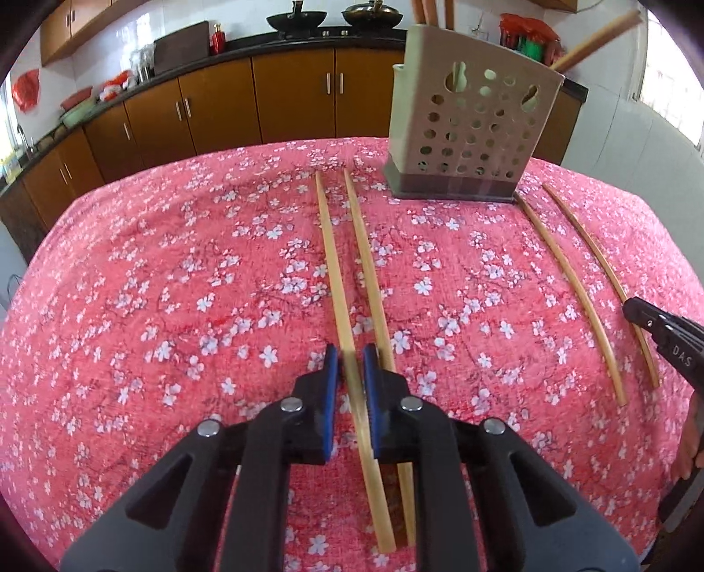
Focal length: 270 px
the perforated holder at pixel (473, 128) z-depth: 15.4 cm
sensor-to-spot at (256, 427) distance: 6.2 cm
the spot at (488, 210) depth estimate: 19.8 cm
